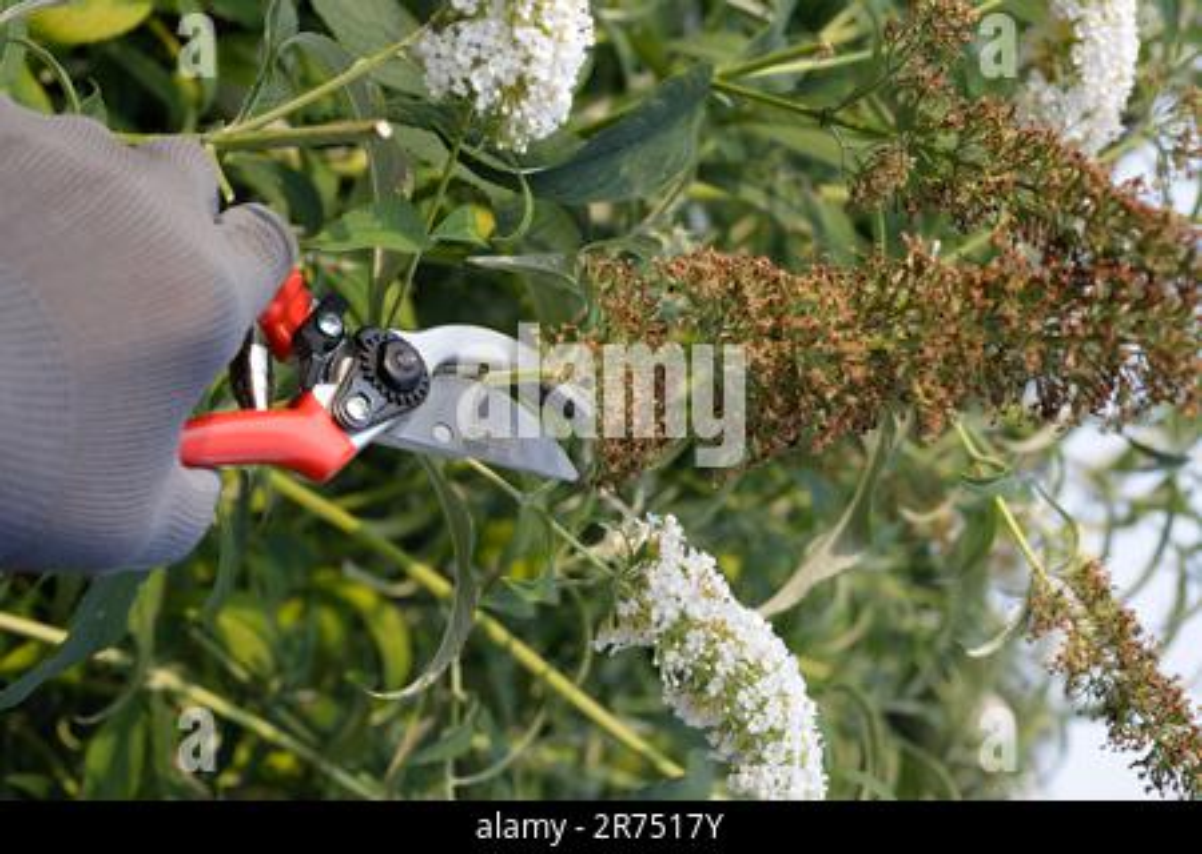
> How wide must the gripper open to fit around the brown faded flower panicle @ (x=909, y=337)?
5.4 cm
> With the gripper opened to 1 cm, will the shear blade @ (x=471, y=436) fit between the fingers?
nope
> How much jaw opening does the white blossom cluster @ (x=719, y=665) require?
3.9 cm
